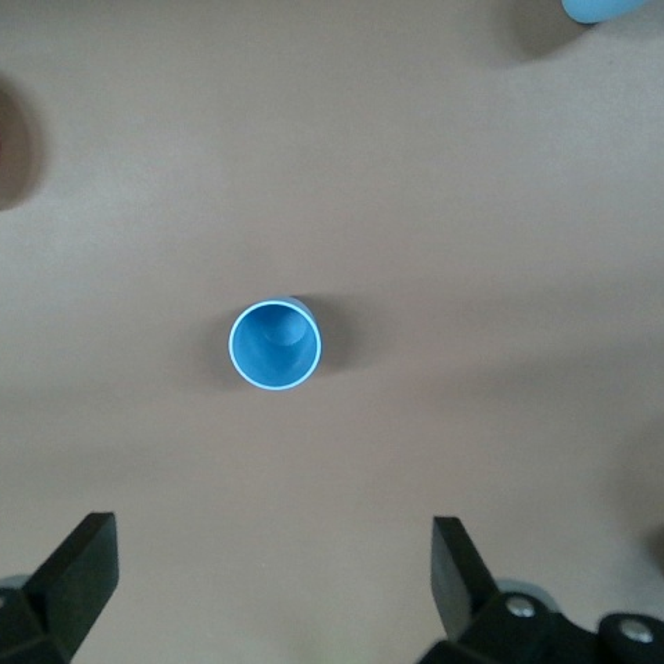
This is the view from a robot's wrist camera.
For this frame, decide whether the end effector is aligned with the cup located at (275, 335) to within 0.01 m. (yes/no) No
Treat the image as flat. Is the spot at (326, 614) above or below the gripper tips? Below
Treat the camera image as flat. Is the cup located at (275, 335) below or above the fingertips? Above
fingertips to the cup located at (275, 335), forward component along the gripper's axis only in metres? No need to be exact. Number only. 0.41
